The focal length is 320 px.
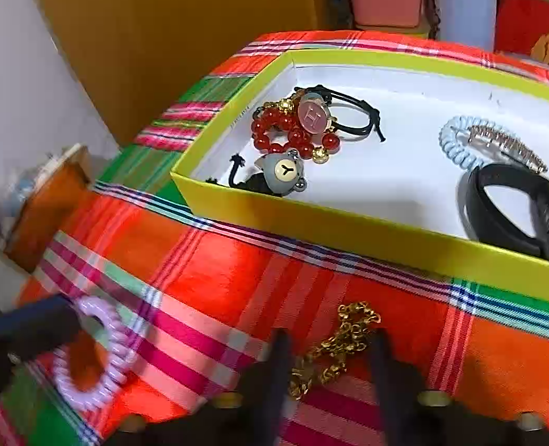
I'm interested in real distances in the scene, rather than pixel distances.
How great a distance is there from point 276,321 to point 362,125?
134 mm

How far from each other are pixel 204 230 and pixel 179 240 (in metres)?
0.016

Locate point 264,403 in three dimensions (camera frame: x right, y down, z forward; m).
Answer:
(-0.004, 0.047, 0.076)

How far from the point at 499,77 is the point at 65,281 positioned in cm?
32.7

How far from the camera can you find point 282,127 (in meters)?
0.178

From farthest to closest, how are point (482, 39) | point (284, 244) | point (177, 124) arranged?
point (482, 39), point (177, 124), point (284, 244)

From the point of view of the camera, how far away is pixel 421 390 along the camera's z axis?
7.4 centimetres

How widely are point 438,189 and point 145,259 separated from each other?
166 millimetres

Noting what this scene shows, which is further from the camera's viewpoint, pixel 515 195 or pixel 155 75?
pixel 155 75

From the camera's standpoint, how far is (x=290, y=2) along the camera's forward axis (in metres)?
0.556

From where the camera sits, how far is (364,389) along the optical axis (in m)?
0.106

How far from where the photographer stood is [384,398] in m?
0.078

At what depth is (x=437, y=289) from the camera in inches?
4.78

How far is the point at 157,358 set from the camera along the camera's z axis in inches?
5.36

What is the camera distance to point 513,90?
16.5 centimetres

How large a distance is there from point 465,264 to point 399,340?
0.132ft

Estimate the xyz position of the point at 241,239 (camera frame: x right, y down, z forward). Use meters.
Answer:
(-0.017, 0.008, 0.164)

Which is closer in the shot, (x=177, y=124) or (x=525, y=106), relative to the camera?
(x=525, y=106)

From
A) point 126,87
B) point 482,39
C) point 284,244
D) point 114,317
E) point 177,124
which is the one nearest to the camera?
point 114,317

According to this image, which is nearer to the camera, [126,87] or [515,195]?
[515,195]

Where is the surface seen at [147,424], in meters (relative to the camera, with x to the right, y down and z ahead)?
(-0.037, 0.052, 0.070)

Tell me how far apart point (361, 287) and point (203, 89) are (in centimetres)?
25.5

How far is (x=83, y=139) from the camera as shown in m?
0.978
